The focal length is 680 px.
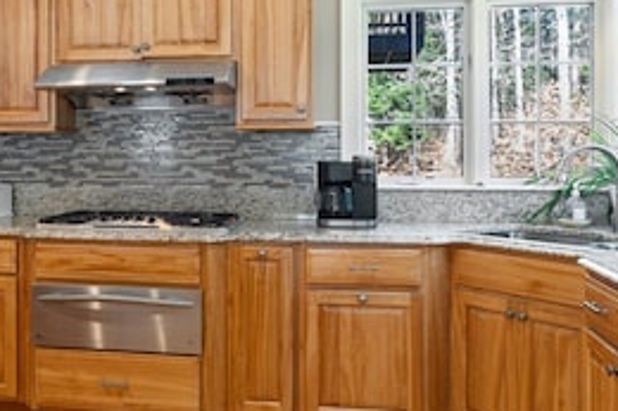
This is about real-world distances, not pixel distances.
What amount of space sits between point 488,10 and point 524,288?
1455mm

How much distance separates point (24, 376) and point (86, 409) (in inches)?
13.2

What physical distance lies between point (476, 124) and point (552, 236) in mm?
683

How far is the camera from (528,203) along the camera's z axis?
3.40 metres

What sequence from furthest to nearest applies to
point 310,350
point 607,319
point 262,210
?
point 262,210
point 310,350
point 607,319

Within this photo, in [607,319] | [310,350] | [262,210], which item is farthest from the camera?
[262,210]

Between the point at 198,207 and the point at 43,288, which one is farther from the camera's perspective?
the point at 198,207

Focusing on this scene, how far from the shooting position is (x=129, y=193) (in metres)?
3.53

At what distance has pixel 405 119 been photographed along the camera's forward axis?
3512mm

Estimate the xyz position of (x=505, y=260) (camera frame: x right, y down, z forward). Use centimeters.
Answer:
(73, 20, 275)

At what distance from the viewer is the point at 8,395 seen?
9.92ft

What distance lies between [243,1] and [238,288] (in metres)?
1.32

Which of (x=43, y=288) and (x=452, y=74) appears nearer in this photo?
(x=43, y=288)

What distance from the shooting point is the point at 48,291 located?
2.94 meters

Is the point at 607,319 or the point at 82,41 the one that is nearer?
the point at 607,319

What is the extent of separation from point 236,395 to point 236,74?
56.1 inches

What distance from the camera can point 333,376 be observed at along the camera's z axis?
9.63 feet

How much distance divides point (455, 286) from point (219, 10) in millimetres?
1616

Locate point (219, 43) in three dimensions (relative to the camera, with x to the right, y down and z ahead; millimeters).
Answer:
(-430, -765, 3142)

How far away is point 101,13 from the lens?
3.18m

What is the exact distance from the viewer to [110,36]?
318cm

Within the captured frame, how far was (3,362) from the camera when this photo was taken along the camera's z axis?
9.89 feet

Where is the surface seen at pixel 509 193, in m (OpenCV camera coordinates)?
(0.94, -0.07, 3.40)
